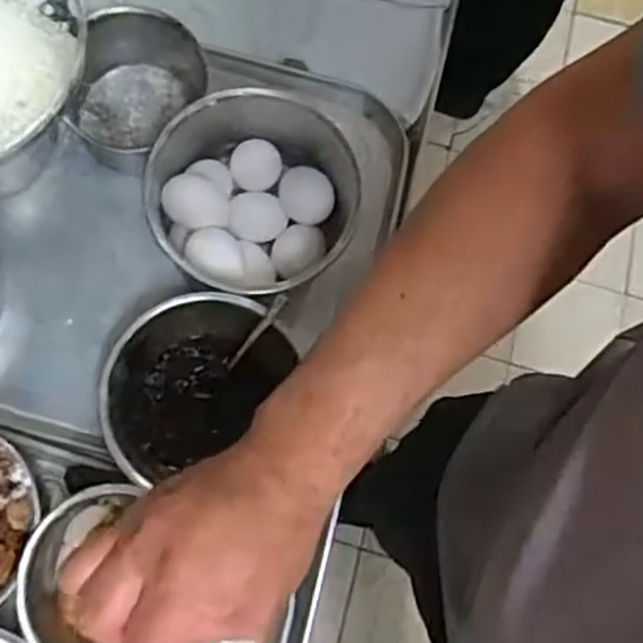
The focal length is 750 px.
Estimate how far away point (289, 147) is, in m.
0.546
